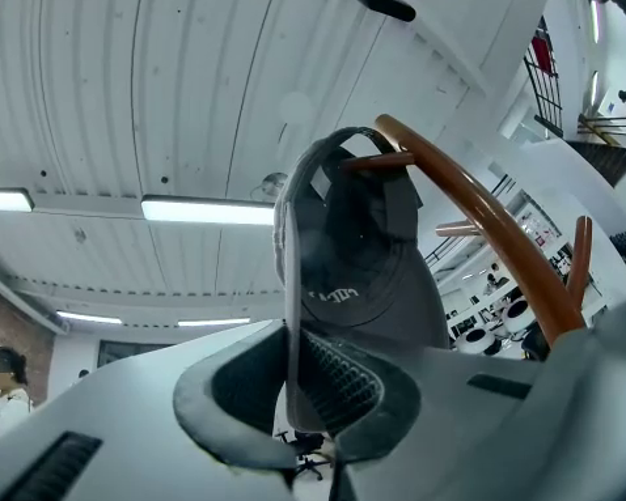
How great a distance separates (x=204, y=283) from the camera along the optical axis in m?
2.644

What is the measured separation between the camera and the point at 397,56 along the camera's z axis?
1028 millimetres

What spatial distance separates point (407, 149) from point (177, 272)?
9.277ft

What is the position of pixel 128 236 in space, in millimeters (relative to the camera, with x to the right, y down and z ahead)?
(-1895, -101, 1548)

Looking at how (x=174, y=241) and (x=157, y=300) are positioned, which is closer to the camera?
(x=174, y=241)

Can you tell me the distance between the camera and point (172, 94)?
2.686 feet

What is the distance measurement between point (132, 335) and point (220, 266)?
3.502m

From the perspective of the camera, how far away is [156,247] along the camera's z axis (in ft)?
5.920

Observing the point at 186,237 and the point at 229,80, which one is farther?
the point at 186,237

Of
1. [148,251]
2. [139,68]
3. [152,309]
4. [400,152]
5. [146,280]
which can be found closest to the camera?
[400,152]

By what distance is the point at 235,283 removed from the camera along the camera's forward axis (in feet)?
9.388

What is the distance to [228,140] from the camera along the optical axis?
3.956 feet

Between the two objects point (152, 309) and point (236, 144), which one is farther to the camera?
point (152, 309)

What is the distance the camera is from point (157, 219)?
1113 mm

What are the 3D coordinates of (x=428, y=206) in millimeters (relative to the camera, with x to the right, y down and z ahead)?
(1808, -648, 2852)

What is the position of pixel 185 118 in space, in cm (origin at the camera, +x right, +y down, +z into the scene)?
(-83.1, -86.8, 96.9)

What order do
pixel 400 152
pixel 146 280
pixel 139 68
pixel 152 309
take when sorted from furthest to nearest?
1. pixel 152 309
2. pixel 146 280
3. pixel 139 68
4. pixel 400 152

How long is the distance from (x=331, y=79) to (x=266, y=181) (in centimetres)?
86.1

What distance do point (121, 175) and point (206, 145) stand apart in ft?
2.533

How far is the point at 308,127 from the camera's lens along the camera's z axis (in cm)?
132.1

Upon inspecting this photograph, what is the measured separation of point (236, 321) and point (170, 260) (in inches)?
63.98

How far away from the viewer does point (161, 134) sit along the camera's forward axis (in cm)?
98.1

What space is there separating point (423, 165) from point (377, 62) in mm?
1537
